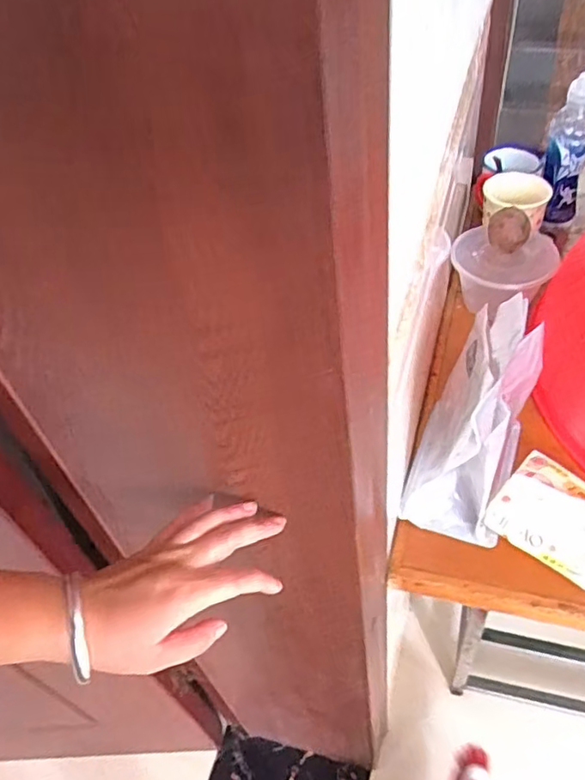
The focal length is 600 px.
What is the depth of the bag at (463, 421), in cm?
63.9
